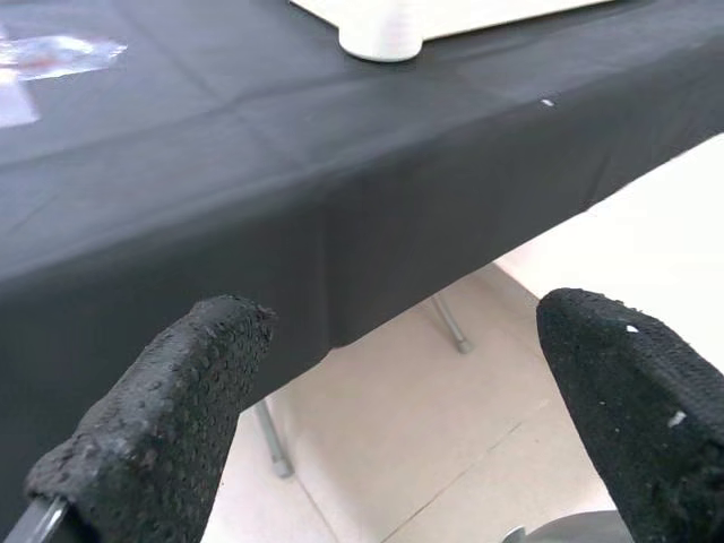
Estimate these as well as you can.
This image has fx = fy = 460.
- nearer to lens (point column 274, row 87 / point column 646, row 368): point column 646, row 368
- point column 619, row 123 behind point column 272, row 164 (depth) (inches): 5.2
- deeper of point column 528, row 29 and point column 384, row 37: point column 528, row 29
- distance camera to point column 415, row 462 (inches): 33.9
